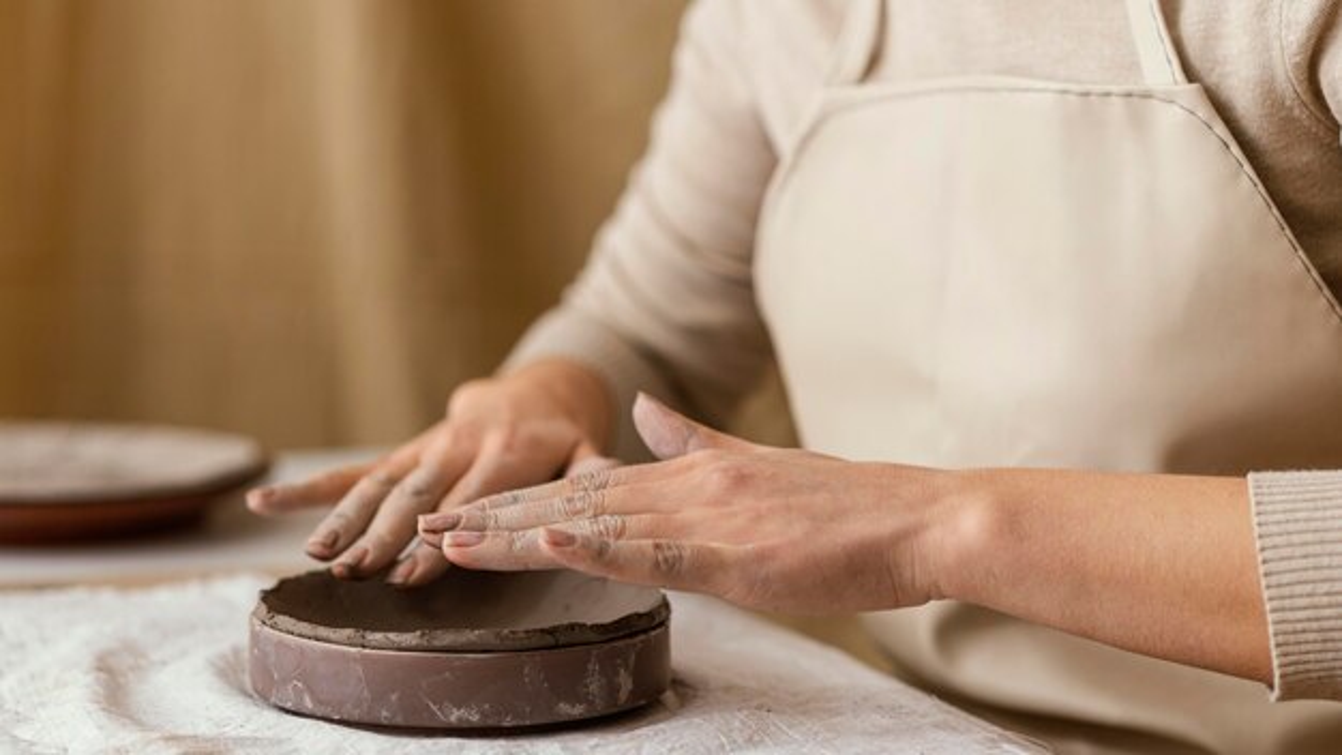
Please estimate the real-world length of the gray clay at (461, 612), taking its longest visible dimension. Use a full sentence.
Answer:
The estimated length of the gray clay at (461, 612) is 147 mm.
what length is the clay disc at (459, 650)
Use a full sentence.
Answer:
In the real world, the longest dimension of the clay disc at (459, 650) is about 136 mm.
For this image, determine the depth of the clay disc at (459, 650). Tell me briefly.
Answer:
The clay disc at (459, 650) sits 931 mm from the camera.
What is the distance between the clay disc at (459, 650) and the gray clay at (461, 612), measured point to point? Use a full sentence.
Answer:
The segment joining the clay disc at (459, 650) and the gray clay at (461, 612) has a length of 135 mm.
